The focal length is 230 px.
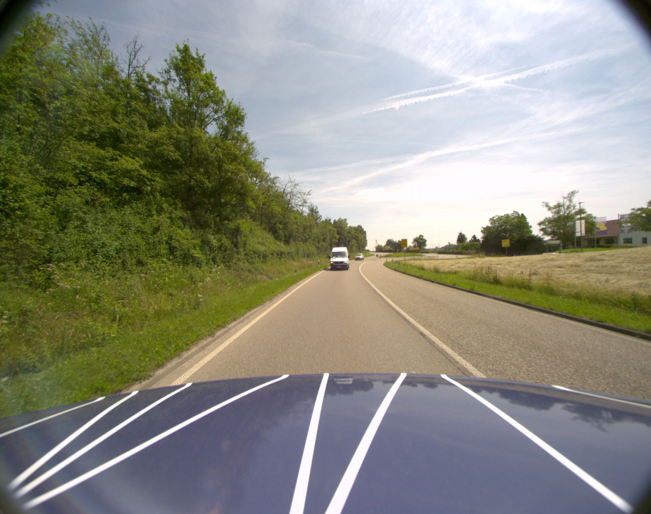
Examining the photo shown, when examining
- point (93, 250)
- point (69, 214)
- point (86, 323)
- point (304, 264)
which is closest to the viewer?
point (86, 323)

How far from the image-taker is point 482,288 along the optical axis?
9.71 m

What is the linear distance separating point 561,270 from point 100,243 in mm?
19665

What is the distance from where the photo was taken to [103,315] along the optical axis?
5.23 meters

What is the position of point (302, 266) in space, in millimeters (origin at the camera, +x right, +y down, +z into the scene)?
(-2736, 830, 25852)

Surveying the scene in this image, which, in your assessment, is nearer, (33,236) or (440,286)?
(33,236)

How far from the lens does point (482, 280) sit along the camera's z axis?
1203 centimetres

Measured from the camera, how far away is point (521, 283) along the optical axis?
9.95 m

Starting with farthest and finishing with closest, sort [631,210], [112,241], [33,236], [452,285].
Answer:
[631,210], [452,285], [112,241], [33,236]

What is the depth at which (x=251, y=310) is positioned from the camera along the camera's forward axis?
22.0 ft

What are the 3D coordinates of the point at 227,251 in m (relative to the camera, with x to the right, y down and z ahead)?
(-5.89, -0.46, 13.52)

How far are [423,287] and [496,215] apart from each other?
69185 millimetres

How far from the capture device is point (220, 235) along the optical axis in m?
13.3

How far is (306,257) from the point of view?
114ft

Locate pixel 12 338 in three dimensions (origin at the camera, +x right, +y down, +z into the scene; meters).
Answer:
(-5.31, 1.33, 3.87)

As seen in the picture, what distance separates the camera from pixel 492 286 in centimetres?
1130

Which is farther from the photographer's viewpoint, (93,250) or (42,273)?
(93,250)

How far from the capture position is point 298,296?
9.75 meters

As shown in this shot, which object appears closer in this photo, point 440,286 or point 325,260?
point 440,286

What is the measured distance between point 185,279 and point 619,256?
70.6 feet

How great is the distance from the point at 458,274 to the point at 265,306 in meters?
14.8

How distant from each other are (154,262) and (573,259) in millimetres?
22141

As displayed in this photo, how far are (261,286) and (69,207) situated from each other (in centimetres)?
751
